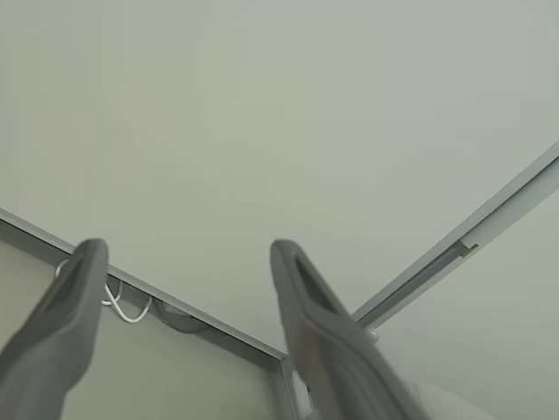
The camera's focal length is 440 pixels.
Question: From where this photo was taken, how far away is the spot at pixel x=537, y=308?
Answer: 99 centimeters.

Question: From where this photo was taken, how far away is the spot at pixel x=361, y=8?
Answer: 63 centimeters.

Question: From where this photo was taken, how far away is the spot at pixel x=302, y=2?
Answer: 62 centimeters.

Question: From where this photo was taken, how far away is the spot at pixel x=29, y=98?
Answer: 61 centimeters.

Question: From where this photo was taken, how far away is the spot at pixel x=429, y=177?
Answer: 79 centimeters.

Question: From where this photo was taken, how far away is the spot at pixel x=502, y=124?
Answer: 76 centimeters.

